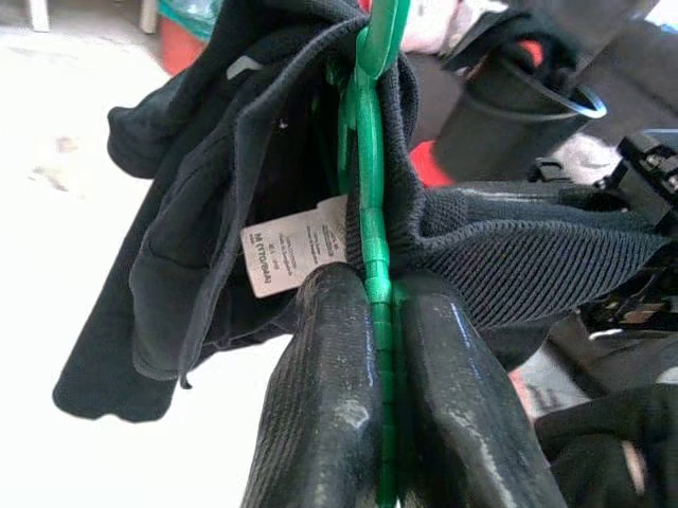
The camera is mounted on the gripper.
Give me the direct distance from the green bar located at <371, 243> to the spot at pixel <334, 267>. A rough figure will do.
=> The Euclidean distance from the green bar located at <371, 243> to the spot at pixel <334, 267> measures 9 mm.
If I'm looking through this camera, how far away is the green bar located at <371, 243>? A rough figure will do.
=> The scene depth at the green bar located at <371, 243> is 89 mm.
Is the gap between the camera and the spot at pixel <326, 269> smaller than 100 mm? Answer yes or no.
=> Yes.
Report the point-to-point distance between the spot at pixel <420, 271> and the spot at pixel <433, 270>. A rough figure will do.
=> A straight line from the spot at pixel <420, 271> to the spot at pixel <433, 270> would be 7 mm long.
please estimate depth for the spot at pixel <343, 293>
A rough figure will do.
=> The spot at pixel <343, 293> has a depth from the camera of 76 mm.
